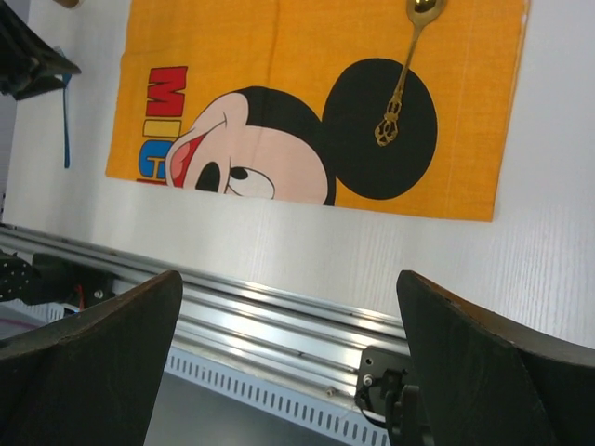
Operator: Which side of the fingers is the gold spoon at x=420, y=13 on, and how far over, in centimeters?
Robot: right: 13.9
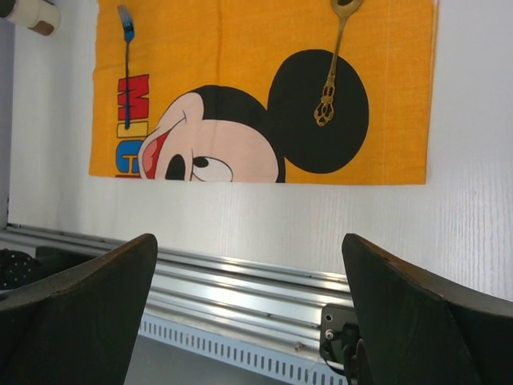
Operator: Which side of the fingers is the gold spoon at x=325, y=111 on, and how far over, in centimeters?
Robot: right: 9.3
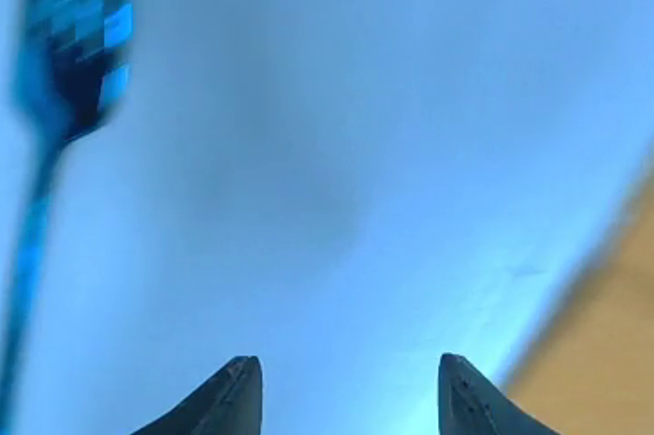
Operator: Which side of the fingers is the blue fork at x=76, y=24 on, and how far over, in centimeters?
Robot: left: 6.4
